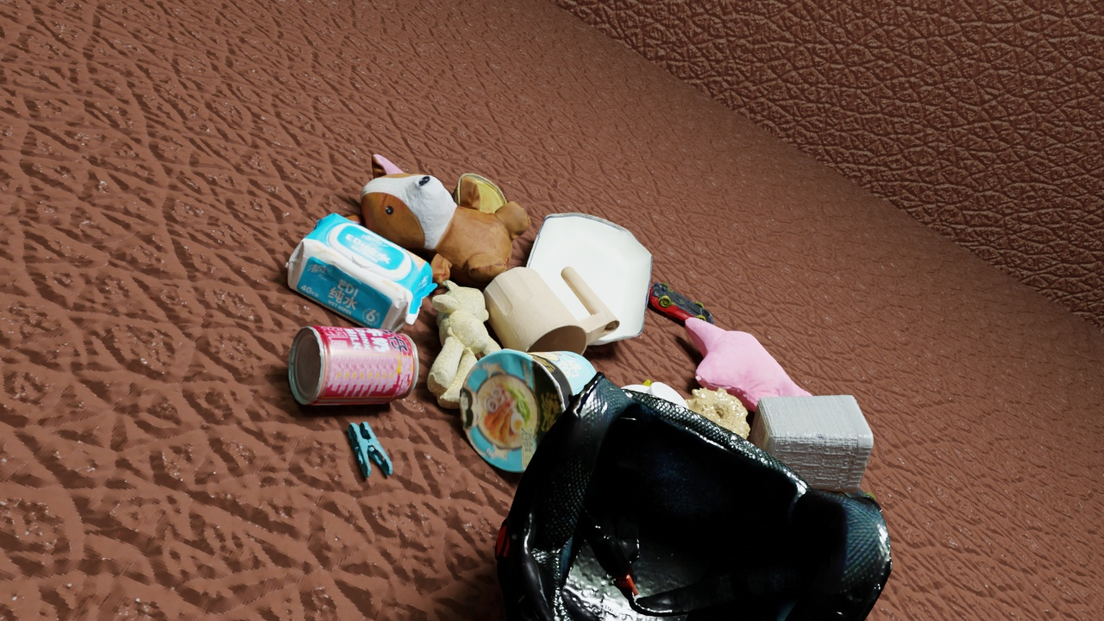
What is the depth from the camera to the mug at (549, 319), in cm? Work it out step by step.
Edge pixels: (489, 321), (619, 321)
Real span across the view ~ 14.3 cm
Apparent span = 619 - 489 = 130 px
Focal length ~ 790 px
Depth = focal length * real span / apparent span = 790 * 14.3 / 130 = 86.9 cm
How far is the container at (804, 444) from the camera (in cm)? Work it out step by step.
Edge pixels: (750, 440), (873, 440)
Real span across the view ~ 14.6 cm
Apparent span = 873 - 750 = 123 px
Depth = focal length * real span / apparent span = 790 * 14.6 / 123 = 93.8 cm
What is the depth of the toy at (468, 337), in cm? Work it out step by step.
Edge pixels: (464, 286), (456, 408)
Real span across the view ~ 12.3 cm
Apparent span = sqrt((464 - 456)**2 + (408 - 286)**2) = 122 px
Depth = focal length * real span / apparent span = 790 * 12.3 / 122 = 79.6 cm
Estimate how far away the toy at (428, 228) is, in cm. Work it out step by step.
Edge pixels: (359, 203), (511, 254)
Real span across the view ~ 18.4 cm
Apparent span = sqrt((511 - 359)**2 + (254 - 203)**2) = 160 px
Depth = focal length * real span / apparent span = 790 * 18.4 / 160 = 90.8 cm
